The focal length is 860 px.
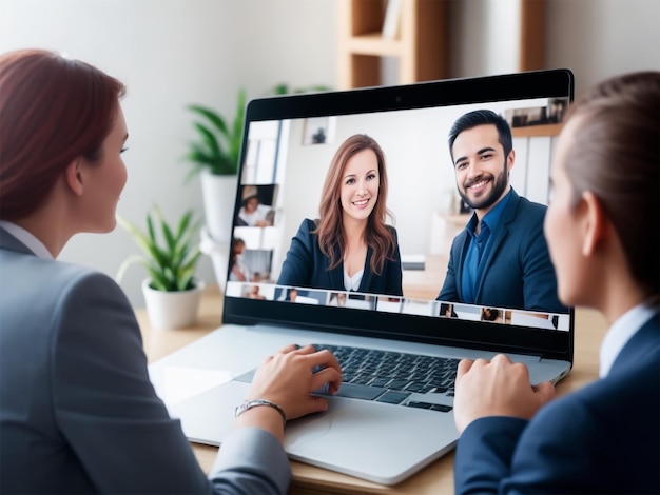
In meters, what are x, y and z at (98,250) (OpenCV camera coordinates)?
(-0.51, 0.01, 1.88)

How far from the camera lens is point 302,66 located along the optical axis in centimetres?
218

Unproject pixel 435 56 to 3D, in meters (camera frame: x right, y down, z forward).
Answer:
(0.25, -0.45, 2.03)

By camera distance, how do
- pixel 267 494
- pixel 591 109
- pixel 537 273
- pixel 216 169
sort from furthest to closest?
pixel 216 169, pixel 537 273, pixel 267 494, pixel 591 109

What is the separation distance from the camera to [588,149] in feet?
2.29

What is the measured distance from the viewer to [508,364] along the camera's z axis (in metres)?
0.92

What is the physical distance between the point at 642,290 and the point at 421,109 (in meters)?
0.56

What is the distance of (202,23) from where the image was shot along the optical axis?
2035 mm

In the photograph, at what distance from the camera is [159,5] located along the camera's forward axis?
76.7 inches

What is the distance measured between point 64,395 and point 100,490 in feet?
0.31

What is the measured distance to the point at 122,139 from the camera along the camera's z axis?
0.96m

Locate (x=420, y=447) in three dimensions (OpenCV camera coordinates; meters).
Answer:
(0.10, 0.21, 0.92)

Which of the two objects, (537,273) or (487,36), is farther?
(487,36)

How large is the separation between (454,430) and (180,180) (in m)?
1.25

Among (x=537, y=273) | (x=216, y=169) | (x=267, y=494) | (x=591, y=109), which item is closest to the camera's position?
(x=591, y=109)

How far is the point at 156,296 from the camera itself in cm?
153

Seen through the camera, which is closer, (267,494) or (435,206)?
(267,494)

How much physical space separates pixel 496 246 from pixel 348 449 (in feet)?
1.21

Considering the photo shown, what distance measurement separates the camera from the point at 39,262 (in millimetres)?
829

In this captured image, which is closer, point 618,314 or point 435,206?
point 618,314

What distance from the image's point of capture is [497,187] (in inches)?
44.8

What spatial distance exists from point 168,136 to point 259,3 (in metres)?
0.43

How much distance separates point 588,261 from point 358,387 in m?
0.45
